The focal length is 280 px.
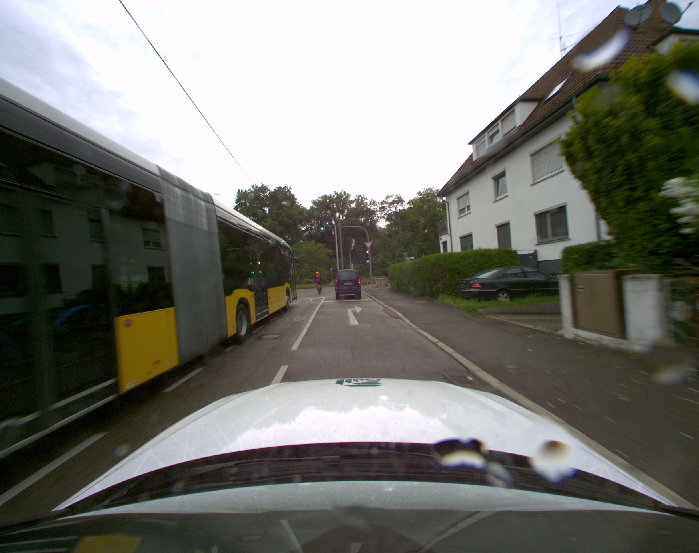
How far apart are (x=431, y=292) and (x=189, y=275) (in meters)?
10.8

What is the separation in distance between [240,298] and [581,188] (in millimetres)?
7738

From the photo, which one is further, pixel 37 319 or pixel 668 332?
pixel 668 332

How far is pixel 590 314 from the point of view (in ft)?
15.9

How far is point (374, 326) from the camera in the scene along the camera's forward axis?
26.4ft

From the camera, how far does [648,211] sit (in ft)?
14.5

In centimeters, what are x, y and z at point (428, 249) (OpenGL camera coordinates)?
(1474, 485, -5085)

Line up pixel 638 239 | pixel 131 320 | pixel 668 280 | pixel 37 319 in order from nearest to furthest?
pixel 37 319, pixel 131 320, pixel 668 280, pixel 638 239

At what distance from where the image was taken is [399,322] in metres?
8.68

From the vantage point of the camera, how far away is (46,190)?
8.46 ft

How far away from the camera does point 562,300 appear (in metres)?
5.50

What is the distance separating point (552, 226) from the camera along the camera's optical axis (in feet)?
39.7

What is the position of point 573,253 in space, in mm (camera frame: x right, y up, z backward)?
(4454, 443, -5395)

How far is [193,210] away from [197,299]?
157 centimetres

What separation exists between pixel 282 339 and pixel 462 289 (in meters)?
7.11

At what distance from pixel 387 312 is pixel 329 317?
2.28 m

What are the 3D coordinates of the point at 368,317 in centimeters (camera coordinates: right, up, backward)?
(68, -141, -975)

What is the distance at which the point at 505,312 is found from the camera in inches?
360

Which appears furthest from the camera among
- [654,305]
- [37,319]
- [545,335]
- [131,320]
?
[545,335]

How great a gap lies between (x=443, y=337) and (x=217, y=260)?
5.15 metres

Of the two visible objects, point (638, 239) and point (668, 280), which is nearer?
point (668, 280)

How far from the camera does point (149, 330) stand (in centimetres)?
370
